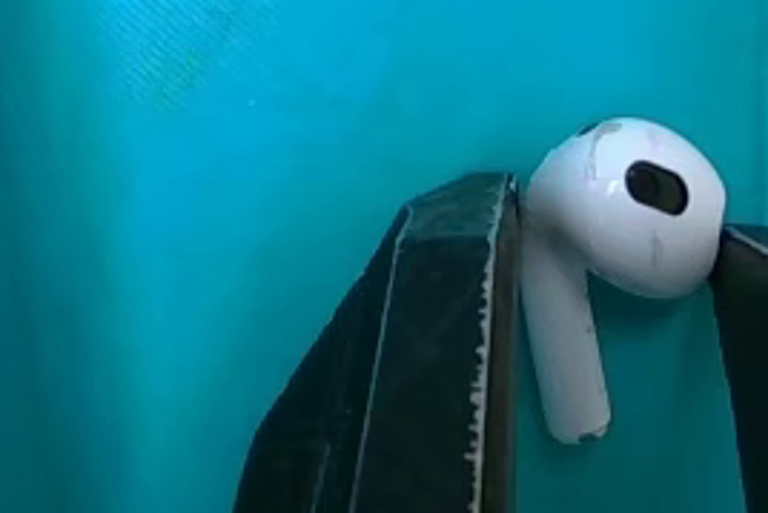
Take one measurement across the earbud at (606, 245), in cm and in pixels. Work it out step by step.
Real size ≈ 2.3 cm
Edge pixels: (533, 353), (680, 138)
Size in pixels = √((680 - 533)² + (353 - 138)²) = 260 px
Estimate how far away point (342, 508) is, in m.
0.060
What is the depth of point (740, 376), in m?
0.089
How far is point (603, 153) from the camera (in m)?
0.092
